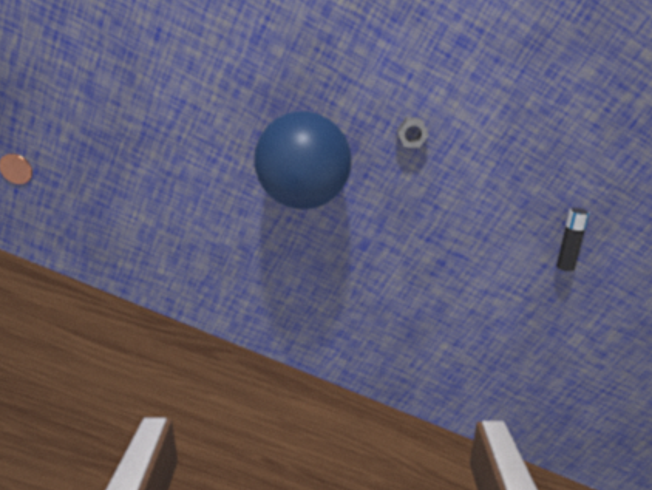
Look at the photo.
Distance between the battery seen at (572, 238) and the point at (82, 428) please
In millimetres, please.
About 1576 mm apart.
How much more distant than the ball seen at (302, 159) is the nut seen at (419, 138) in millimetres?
Roughly 50 mm farther from the camera.
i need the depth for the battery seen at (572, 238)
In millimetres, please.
The battery seen at (572, 238) sits about 393 mm away.
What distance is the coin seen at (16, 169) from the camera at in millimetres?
The depth is 394 mm.
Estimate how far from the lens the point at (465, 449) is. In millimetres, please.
Roughly 1543 mm from the viewpoint.
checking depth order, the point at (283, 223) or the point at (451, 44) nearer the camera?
The point at (451, 44), it seems.
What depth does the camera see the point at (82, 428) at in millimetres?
Around 1548 mm.
